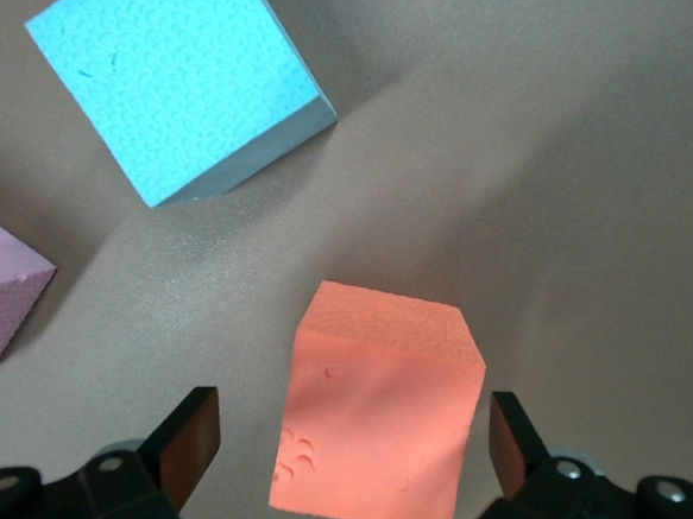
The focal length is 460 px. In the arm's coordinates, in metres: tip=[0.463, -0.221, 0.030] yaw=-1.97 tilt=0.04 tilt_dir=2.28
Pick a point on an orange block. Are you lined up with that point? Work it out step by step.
Orange block: pixel (380, 413)
Where the gripper would land: (355, 414)
Offset right in the picture ≈ 0.009 m
Offset up in the picture ≈ 0.012 m
Picture right, in the arm's axes = (cos(yaw), sin(yaw)) = (cos(-1.97), sin(-1.97)) = (-0.389, -0.921)
Picture up, in the arm's axes = (-sin(yaw), cos(yaw)) = (0.921, -0.389)
Move = offset right × picture right + offset up × picture up = 0.009 × (-0.389, -0.921) + 0.012 × (0.921, -0.389) = (0.008, -0.013) m
New position = tip + move = (0.463, -0.221) + (0.008, -0.013) = (0.471, -0.234) m
Length of the move = √(0.008² + (-0.013)²) = 0.015 m
Lined up (within 0.02 m)? 0.015 < 0.02, so yes
